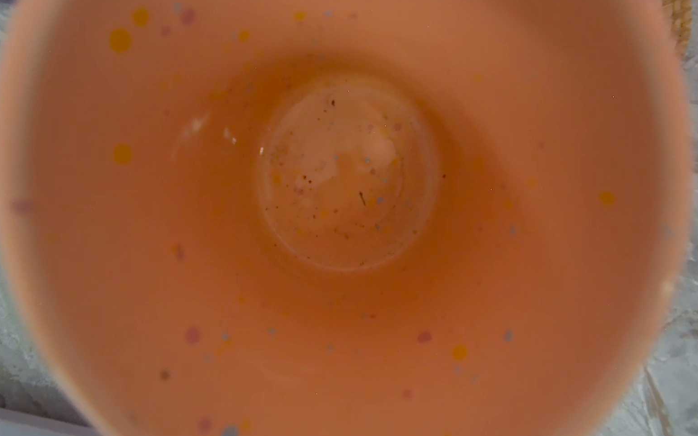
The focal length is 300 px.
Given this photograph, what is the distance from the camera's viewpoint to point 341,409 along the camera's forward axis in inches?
2.89

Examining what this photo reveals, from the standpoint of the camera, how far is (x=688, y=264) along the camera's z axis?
18.3cm

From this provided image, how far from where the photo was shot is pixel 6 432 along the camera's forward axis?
0.206 metres

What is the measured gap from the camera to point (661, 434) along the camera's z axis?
19.5 cm

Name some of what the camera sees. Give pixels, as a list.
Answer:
- orange cup (340,192)

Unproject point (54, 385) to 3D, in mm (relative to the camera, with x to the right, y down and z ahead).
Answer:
(-188, 99, 205)

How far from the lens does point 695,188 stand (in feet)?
0.586

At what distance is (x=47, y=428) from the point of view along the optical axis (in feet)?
0.664

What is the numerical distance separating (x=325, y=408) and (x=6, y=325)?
0.819ft

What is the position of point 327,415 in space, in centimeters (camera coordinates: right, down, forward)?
(-0.5, 4.1, 7.1)

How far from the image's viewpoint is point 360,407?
7.4 cm

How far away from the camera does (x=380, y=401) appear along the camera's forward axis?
75 mm

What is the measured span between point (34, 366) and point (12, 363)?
14mm
